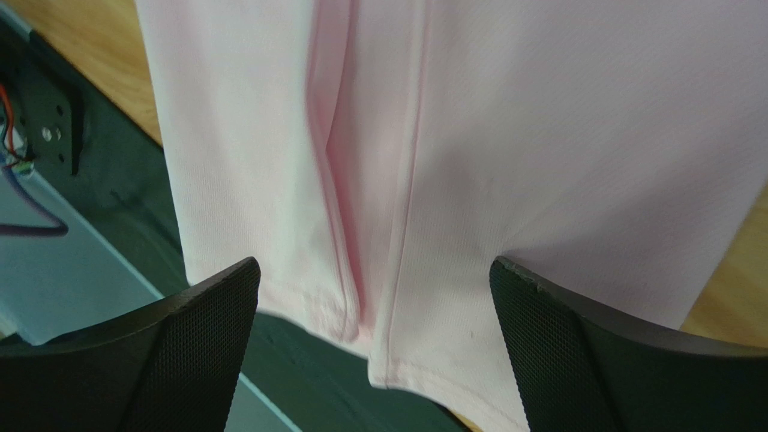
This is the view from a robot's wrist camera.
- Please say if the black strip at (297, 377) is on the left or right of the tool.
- Left.
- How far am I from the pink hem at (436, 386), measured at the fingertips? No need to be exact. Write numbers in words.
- Ninety-one millimetres.
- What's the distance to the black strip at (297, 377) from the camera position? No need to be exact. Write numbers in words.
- Two hundred forty-nine millimetres.
